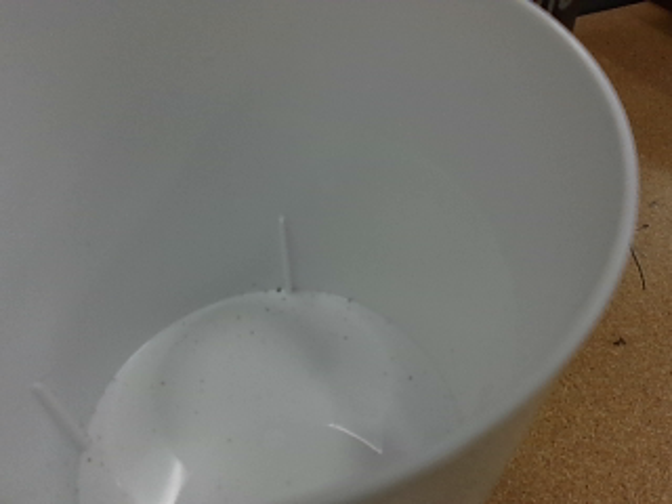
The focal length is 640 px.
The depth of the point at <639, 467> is 326 millimetres.
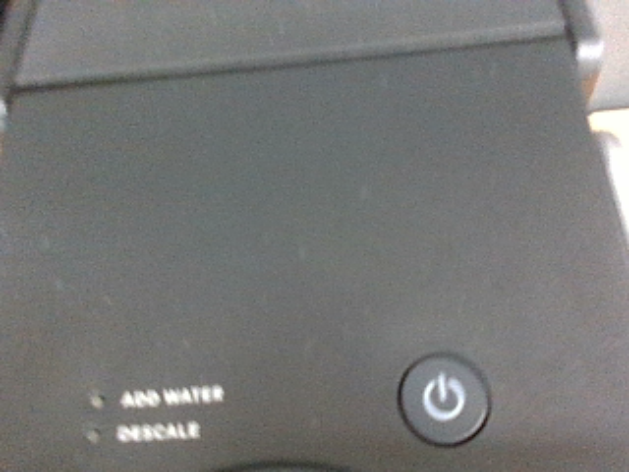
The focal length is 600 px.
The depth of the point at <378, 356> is 87 millimetres.
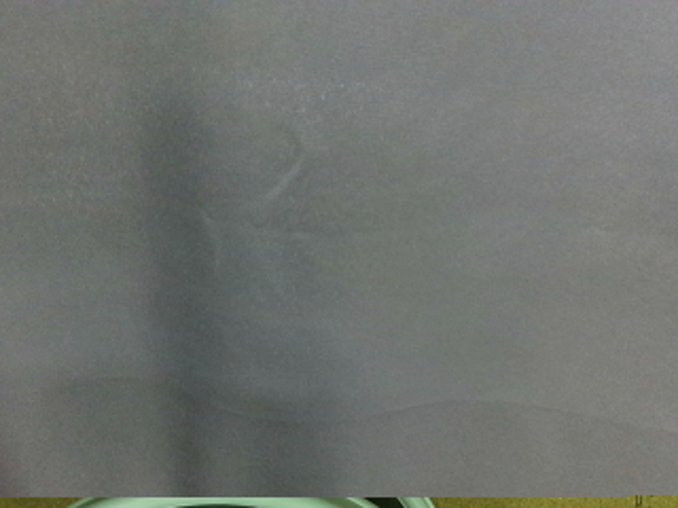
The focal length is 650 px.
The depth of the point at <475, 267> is 344 millimetres.
